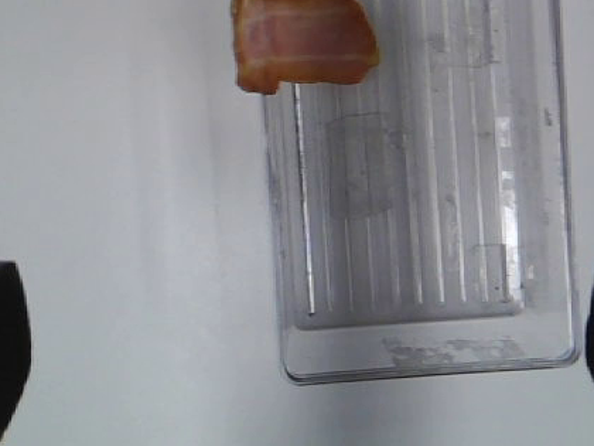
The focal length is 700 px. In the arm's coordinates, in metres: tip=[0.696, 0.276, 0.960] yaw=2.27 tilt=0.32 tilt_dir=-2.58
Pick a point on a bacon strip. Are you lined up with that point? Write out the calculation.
Bacon strip: at (309, 34)
Where the gripper would land: (277, 164)
Offset right in the image ≈ 0.014 m
Offset up in the image ≈ 0.064 m
Image right, in the arm's axes = (cos(yaw), sin(yaw)) = (cos(2.27), sin(2.27)) = (-0.644, 0.765)
Image up, in the arm's axes = (-sin(yaw), cos(yaw)) = (-0.765, -0.644)
Move = offset right × image right + offset up × image up = 0.014 × (-0.644, 0.765) + 0.064 × (-0.765, -0.644) = (-0.058, -0.031) m
Target = tip + move = (0.696, 0.276) + (-0.058, -0.031) = (0.638, 0.245) m
Length of the move = √((-0.058)² + (-0.031)²) = 0.066 m
Lined up (within 0.02 m)? 0.066 ≥ 0.02, so no
